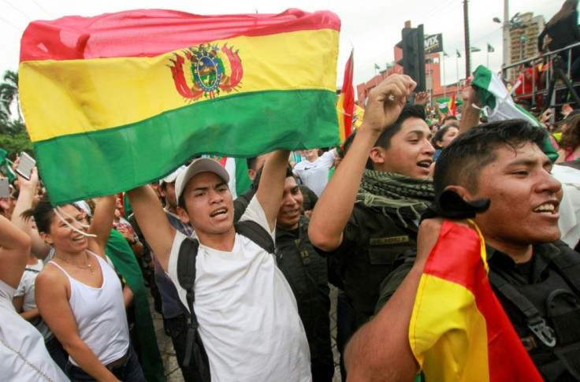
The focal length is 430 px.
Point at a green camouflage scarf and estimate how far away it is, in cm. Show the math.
Location: (395, 194)
Edges: (359, 187), (432, 202)
Apparent size = sqrt((432 - 359)**2 + (202 - 187)**2) = 75 px
Real size ~ 24.9 cm
Depth = focal length * real size / apparent size = 430 * 24.9 / 75 = 142.8 cm
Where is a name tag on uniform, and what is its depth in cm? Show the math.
Location: (389, 240)
Edges: (369, 242), (408, 239)
Apparent size = sqrt((408 - 369)**2 + (242 - 239)**2) = 39 px
Real size ~ 13.1 cm
Depth = focal length * real size / apparent size = 430 * 13.1 / 39 = 144.4 cm
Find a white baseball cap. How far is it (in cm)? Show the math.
Location: (198, 169)
Edges: (175, 183), (221, 165)
Apparent size = sqrt((221 - 175)**2 + (183 - 165)**2) = 49 px
Real size ~ 16.7 cm
Depth = focal length * real size / apparent size = 430 * 16.7 / 49 = 146.6 cm
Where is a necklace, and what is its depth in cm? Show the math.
Location: (77, 266)
Edges: (54, 256), (94, 271)
Apparent size = sqrt((94 - 54)**2 + (271 - 256)**2) = 43 px
Real size ~ 17.1 cm
Depth = focal length * real size / apparent size = 430 * 17.1 / 43 = 171.0 cm
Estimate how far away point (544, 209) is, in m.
1.043
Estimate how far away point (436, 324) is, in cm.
87.2
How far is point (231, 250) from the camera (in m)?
1.427
